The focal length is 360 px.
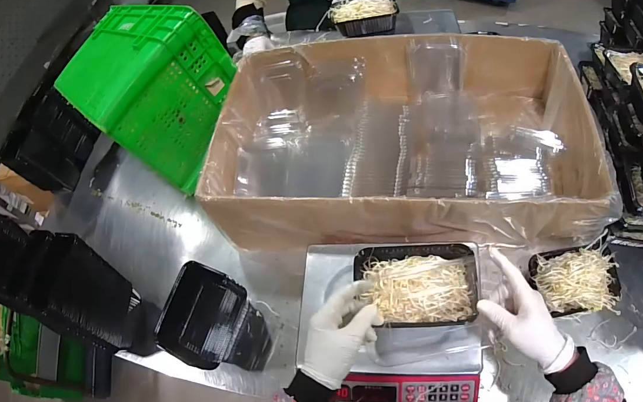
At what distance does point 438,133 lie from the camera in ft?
2.48

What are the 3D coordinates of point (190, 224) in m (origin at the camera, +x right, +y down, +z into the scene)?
(-0.339, 0.056, 0.892)

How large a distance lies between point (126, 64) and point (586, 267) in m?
0.99

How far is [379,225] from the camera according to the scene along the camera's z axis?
1.917 feet

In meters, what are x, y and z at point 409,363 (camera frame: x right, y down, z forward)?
(0.135, 0.253, 0.512)

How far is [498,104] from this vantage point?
777 mm

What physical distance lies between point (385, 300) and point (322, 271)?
139mm

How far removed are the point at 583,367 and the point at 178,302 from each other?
675mm

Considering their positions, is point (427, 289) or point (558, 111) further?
point (558, 111)

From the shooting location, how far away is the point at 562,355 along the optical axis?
1.045ft

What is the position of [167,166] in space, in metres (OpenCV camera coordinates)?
(-0.372, -0.088, 0.819)

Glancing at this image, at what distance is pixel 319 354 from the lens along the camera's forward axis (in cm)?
37.7

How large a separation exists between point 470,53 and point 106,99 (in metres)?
0.79

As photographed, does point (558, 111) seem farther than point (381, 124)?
No

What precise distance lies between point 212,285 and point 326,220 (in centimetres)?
27.8

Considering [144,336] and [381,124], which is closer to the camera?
[144,336]

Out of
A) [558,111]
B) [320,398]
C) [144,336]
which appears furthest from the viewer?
[144,336]

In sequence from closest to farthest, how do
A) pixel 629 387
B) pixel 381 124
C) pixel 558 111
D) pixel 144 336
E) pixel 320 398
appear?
pixel 320 398, pixel 629 387, pixel 558 111, pixel 144 336, pixel 381 124

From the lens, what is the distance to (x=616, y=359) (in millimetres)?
475

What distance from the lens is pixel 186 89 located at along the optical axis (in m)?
0.77

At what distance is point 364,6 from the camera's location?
85.7 cm

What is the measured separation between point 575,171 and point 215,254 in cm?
80.6

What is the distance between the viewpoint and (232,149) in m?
0.76
